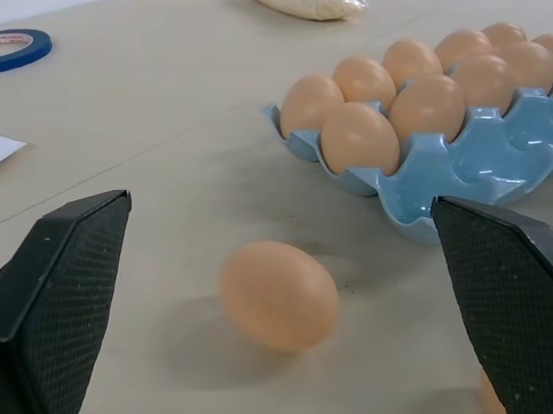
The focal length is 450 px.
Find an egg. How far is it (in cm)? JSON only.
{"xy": [279, 297], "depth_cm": 15.8}
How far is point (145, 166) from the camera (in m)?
0.292
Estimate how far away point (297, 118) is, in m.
0.270
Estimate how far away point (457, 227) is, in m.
0.092
